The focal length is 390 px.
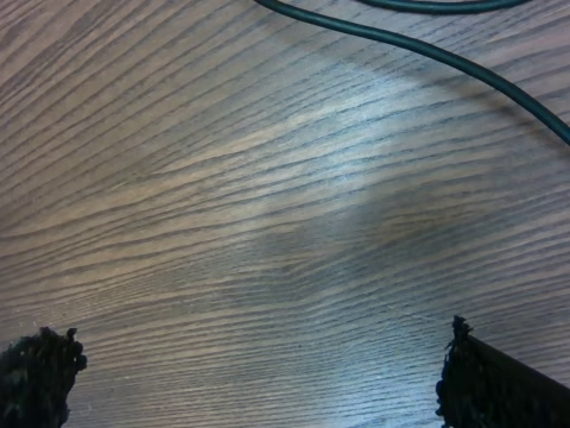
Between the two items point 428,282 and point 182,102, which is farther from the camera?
point 182,102

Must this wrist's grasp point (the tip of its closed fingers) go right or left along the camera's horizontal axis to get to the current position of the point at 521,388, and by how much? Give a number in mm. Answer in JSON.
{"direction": "right", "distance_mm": 48}

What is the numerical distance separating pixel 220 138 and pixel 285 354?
0.411 ft

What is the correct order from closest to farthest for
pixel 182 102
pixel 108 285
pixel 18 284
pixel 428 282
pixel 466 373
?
pixel 466 373, pixel 428 282, pixel 182 102, pixel 108 285, pixel 18 284

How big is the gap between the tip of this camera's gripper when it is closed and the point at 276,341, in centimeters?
12.7

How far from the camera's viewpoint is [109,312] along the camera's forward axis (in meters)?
0.244

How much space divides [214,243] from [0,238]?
0.167 meters

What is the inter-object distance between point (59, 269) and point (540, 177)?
0.279 metres

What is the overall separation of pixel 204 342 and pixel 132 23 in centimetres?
19.1

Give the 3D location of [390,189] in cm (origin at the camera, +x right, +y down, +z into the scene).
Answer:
(5.1, -1.2, 19.0)

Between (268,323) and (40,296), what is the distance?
16.6 centimetres

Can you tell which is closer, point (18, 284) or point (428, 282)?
point (428, 282)

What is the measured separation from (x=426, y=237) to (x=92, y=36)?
219mm

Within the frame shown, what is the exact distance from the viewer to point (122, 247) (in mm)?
234

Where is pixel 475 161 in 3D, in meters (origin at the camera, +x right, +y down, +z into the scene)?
(0.086, -0.024, 0.179)

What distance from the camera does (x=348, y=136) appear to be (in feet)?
0.628

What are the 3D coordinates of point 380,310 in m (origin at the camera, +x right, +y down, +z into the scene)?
(0.048, 0.049, 0.199)

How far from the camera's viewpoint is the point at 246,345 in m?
0.221

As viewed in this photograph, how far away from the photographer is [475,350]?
0.284 feet

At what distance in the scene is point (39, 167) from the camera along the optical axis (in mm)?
243

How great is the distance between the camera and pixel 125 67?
218 millimetres

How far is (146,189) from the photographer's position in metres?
0.225

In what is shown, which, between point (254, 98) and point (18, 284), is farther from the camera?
point (18, 284)

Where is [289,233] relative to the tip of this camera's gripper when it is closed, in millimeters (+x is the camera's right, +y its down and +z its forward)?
(8, -24, 111)

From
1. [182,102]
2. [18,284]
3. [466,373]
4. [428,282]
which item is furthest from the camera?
[18,284]

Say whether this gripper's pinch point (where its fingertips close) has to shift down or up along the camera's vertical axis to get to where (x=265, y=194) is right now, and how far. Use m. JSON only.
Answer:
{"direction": "up", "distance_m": 0.045}

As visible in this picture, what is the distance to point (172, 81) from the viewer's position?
211 millimetres
